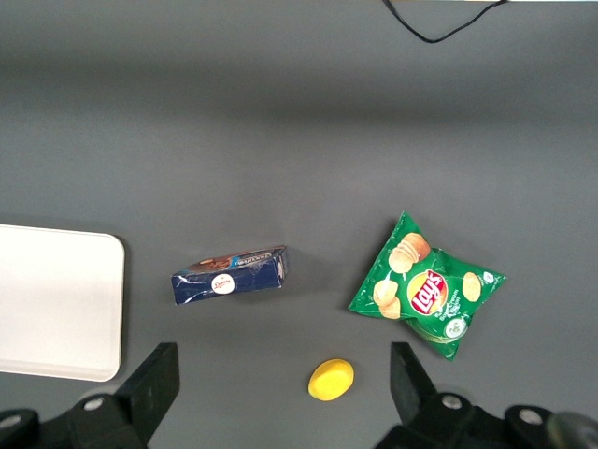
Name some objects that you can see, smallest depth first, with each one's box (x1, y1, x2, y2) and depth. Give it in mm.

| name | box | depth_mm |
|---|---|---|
| dark blue snack box | [171, 246, 288, 304] | 459 |
| green chip bag | [349, 212, 506, 360] | 552 |
| yellow lemon | [308, 359, 354, 401] | 587 |

